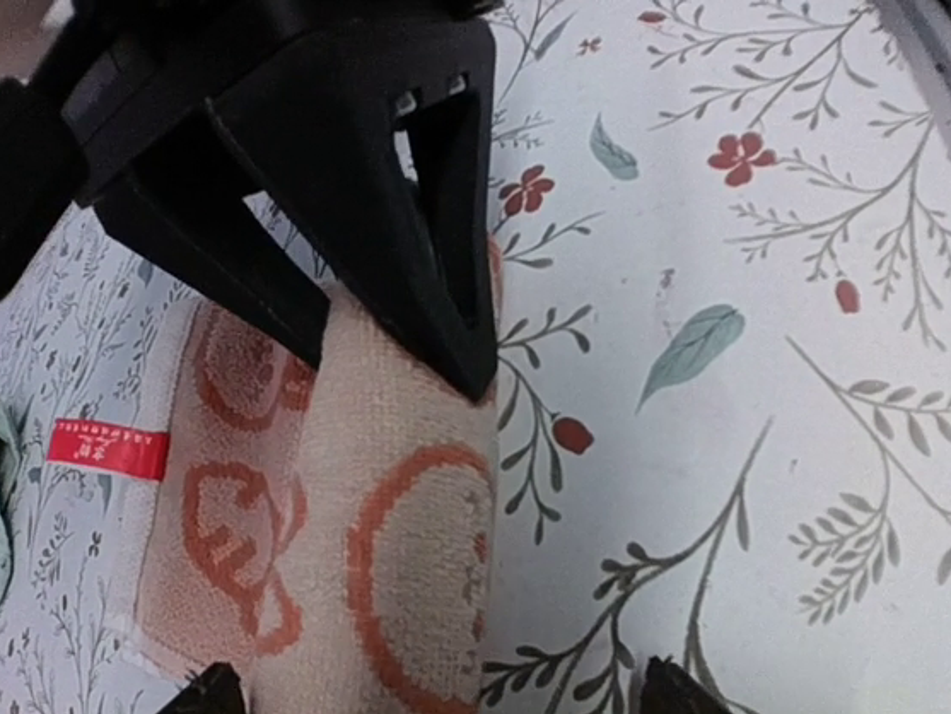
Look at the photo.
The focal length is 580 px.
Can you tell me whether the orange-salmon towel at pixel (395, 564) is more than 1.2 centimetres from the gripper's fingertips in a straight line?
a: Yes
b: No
a
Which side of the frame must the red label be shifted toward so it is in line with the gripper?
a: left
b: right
b
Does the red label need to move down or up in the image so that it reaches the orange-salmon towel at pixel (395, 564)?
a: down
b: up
a
